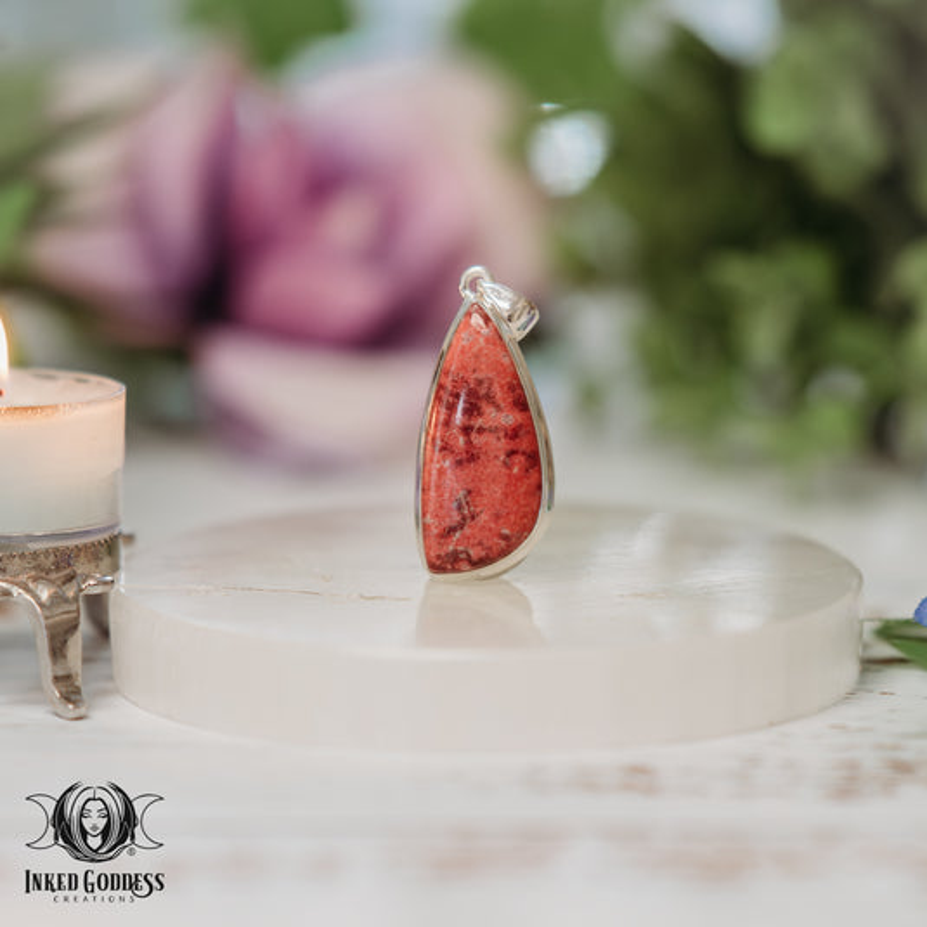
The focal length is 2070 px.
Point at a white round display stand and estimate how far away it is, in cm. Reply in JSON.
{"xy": [487, 641], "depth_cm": 25.8}
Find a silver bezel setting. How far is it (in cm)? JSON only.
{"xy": [544, 451], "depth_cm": 28.1}
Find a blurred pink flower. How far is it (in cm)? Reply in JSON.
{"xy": [298, 239], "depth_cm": 41.6}
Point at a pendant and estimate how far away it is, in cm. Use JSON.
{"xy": [482, 440], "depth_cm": 28.0}
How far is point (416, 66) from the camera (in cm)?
42.8
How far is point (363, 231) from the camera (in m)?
0.415
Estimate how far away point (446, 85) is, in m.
0.428
